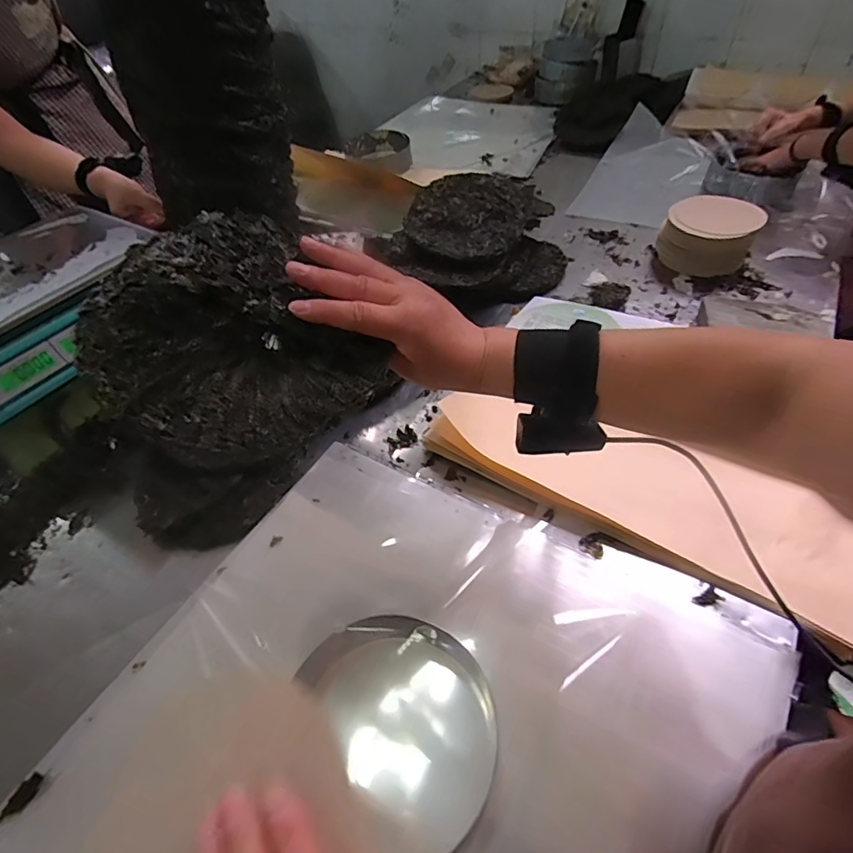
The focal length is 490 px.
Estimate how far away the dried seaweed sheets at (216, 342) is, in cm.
31.7
